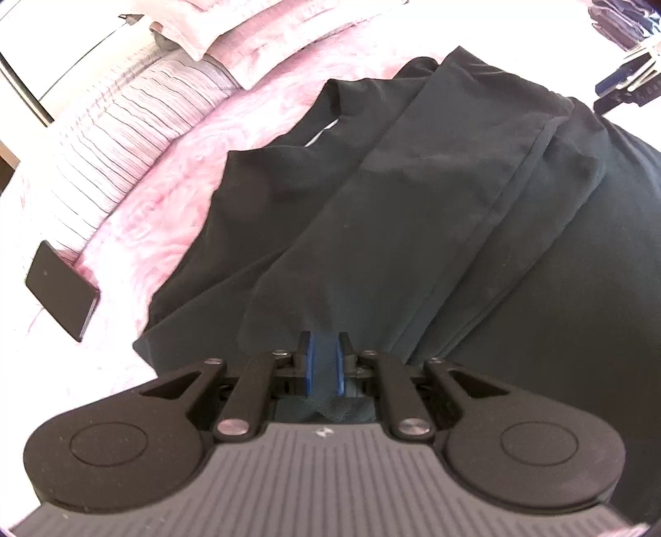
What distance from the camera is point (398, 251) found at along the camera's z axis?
19.5cm

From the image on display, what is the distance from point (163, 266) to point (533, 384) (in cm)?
32.3

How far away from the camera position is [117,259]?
11.93 inches

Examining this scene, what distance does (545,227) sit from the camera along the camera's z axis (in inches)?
7.17

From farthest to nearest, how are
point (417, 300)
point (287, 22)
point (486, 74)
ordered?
point (287, 22), point (486, 74), point (417, 300)

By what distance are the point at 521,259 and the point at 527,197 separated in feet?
0.192

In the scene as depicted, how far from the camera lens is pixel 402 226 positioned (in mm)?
202

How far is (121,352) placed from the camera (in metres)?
0.245

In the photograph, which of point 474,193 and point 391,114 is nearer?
point 474,193

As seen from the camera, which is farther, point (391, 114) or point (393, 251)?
point (391, 114)

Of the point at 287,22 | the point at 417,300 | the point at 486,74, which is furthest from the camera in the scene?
the point at 287,22

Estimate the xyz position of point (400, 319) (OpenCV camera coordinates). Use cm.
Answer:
(4.4, 2.6, 17.9)

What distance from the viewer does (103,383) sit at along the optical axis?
0.774 ft

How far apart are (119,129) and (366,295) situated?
1.372 ft

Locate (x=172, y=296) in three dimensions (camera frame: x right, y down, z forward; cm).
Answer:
(-13.0, 1.8, 23.7)

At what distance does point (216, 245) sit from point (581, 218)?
0.305 meters

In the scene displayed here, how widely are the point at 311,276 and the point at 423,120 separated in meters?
0.186

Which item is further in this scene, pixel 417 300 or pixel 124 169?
pixel 124 169

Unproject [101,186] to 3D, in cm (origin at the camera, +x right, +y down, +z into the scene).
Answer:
(-31.5, -12.4, 33.2)

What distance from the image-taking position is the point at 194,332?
0.698ft

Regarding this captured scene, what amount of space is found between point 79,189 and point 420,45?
56.2 centimetres

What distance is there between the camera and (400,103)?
0.918 feet

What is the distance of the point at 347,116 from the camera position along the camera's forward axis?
0.287 metres
